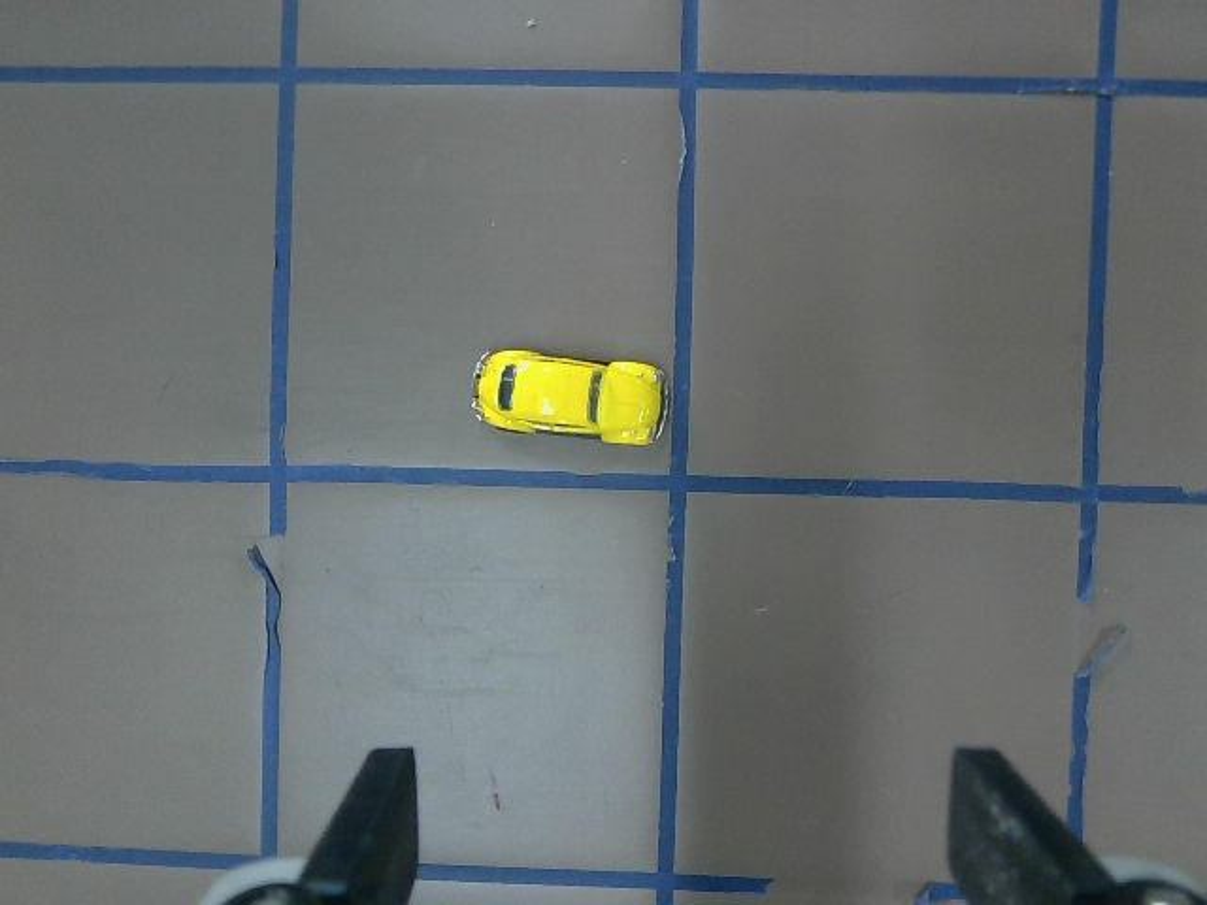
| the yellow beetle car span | 11.3 centimetres |
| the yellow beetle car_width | 4.2 centimetres |
